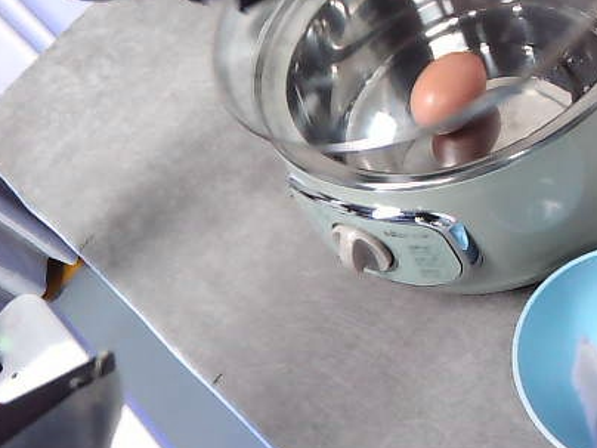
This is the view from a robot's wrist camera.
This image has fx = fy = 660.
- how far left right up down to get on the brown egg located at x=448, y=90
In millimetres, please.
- Right: 58 mm / up: 10 mm.
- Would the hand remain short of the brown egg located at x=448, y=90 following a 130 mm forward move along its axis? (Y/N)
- Y.
